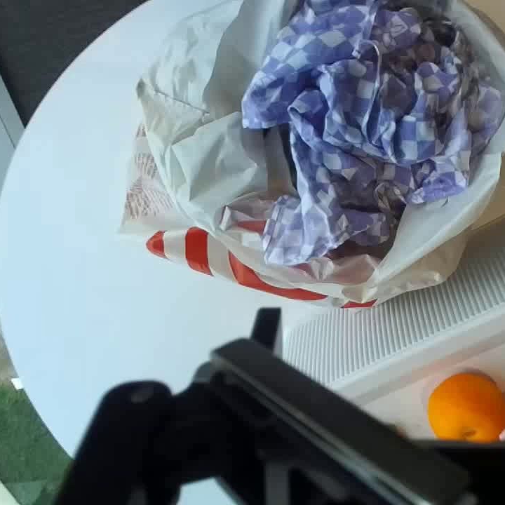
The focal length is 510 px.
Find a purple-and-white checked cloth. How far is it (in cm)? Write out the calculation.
Pixel: (373, 81)
Opposite edges: (289, 134), (504, 99)
Apparent size = sqrt((504 - 289)^2 + (134 - 99)^2) = 218 px
Real size: about 17.8 cm
Depth = focal length * real size / apparent size = 510 * 17.8 / 218 = 41.6 cm
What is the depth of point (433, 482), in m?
0.073
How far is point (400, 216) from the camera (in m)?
0.468
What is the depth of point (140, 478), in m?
0.083
